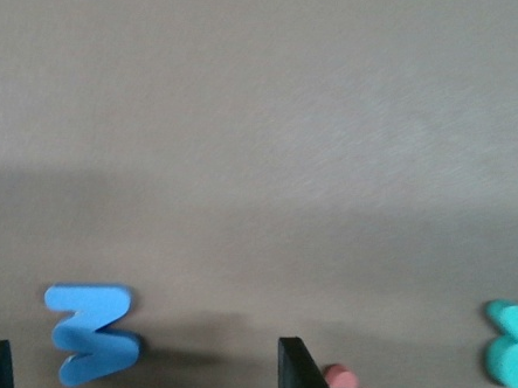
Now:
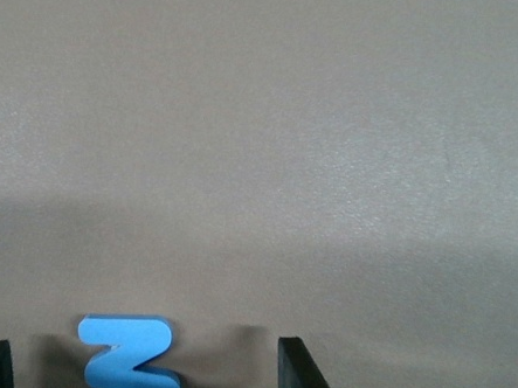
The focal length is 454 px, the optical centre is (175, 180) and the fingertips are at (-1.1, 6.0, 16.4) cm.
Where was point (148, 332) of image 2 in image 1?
[108, 299]
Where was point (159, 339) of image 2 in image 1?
[118, 305]
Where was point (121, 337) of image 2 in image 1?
[83, 304]
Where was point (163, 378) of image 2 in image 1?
[123, 339]
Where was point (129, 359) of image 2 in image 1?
[91, 323]
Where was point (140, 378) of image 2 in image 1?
[102, 339]
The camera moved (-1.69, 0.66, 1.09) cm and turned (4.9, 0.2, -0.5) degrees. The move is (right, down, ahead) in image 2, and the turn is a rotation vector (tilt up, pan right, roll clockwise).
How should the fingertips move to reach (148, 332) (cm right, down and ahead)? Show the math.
In image 1: (108, 299)
Lens distortion: small
Without the rotation = (108, 299) rotated by (-4.9, -0.2, 0.5) degrees = (103, 341)
Shift in x = 103 - 148 = -45 px
Pixels from centre = 103 - 175 = -72 px
Depth = (focal length * move right - pixels from centre * move ahead) / shift = (454 * (-1.69) - (-72) * 1.09) / (-45) = (-767.26 - (-78.48)) / (-45) = -688.78 / (-45) = 15.3 cm
Right of the camera = (x - centre x) * depth / focal length = (148 - 175) * 15.3 / 454 = -0.9 cm
Down from the camera = (y - centre y) * depth / focal length = (332 - 180) * 15.3 / 454 = 5.1 cm
From the fingertips = (right, down, depth) - fingertips = (-0.9, 5.1, 15.3) - (-1.1, 6.0, 16.4) = (0.2, -0.9, -1.1) cm
If I closed now, would that point be between the fingertips? yes
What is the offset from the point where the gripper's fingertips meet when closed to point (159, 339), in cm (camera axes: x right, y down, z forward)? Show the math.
In image 1: (118, 305)
Lens distortion: small
Without the rotation = (118, 305) rotated by (-4.9, -0.2, 0.5) degrees = (113, 347)
Shift in x = 113 - 159 = -46 px
Pixels from centre = 113 - 175 = -62 px
Depth = (focal length * move right - pixels from centre * move ahead) / shift = (454 * (-1.69) - (-62) * 1.09) / (-46) = (-767.26 - (-67.58)) / (-46) = -699.68 / (-46) = 15.2 cm
Right of the camera = (x - centre x) * depth / focal length = (159 - 175) * 15.2 / 454 = -0.5 cm
Down from the camera = (y - centre y) * depth / focal length = (339 - 180) * 15.2 / 454 = 5.3 cm
From the fingertips = (right, down, depth) - fingertips = (-0.5, 5.3, 15.2) - (-1.1, 6.0, 16.4) = (0.6, -0.7, -1.2) cm
If I closed now, would that point be between the fingertips? yes
